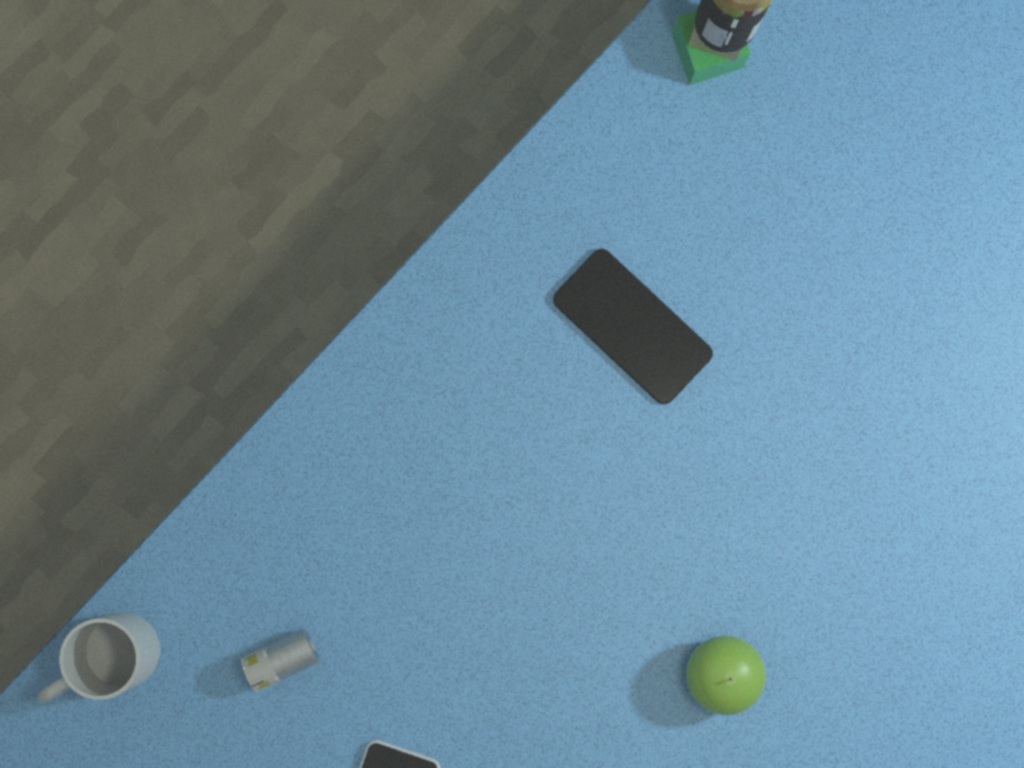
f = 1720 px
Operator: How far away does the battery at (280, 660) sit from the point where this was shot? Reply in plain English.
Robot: The depth of the battery at (280, 660) is 149 centimeters.
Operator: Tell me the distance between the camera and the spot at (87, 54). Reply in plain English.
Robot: The range from the camera to the spot at (87, 54) is 222 centimeters.
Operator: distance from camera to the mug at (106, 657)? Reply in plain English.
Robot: In this image, the depth of the mug at (106, 657) is roughly 152 centimeters.
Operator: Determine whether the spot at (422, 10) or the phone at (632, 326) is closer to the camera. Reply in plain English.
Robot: Measured from the camera, the closer of the spot at (422, 10) and the phone at (632, 326) is the phone at (632, 326).
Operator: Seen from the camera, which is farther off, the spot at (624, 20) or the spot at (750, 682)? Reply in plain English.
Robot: Comparing how far the spot at (624, 20) and the spot at (750, 682) are from the camera, the farther is the spot at (624, 20).
